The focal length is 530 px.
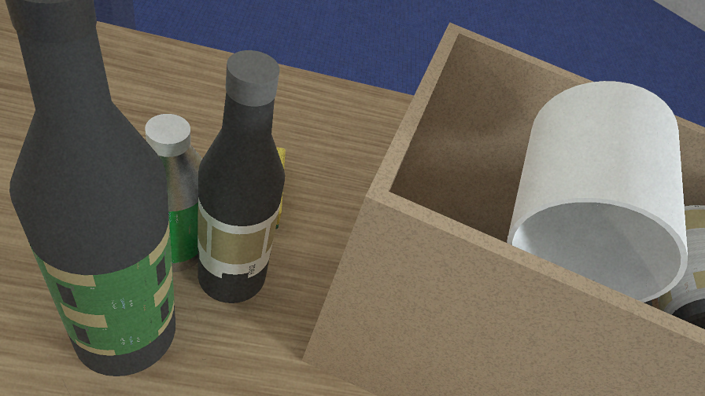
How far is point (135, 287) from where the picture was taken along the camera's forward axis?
31.6 cm

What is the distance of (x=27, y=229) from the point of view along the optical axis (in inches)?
10.60

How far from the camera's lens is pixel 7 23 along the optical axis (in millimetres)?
614

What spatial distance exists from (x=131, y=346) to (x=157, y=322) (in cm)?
2.3

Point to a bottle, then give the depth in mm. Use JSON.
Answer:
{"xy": [241, 184], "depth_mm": 346}

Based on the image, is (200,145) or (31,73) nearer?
(31,73)

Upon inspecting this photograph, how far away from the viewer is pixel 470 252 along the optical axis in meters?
0.28

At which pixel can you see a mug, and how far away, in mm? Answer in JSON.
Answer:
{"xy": [610, 166], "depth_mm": 278}

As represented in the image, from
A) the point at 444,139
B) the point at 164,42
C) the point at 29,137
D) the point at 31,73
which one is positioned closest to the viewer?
the point at 31,73

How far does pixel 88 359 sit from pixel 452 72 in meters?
0.35

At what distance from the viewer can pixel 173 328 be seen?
1.371ft

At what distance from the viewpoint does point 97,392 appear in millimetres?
390

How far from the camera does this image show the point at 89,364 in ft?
1.28

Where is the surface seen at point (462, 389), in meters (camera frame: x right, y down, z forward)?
(0.079, 0.138, 0.379)

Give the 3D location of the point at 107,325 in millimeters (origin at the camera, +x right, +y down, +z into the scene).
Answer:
(-156, 81, 335)

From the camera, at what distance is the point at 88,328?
0.34 metres

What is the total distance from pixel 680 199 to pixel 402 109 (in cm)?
42.5

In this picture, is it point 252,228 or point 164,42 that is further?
point 164,42

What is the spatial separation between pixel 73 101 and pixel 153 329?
7.83 inches
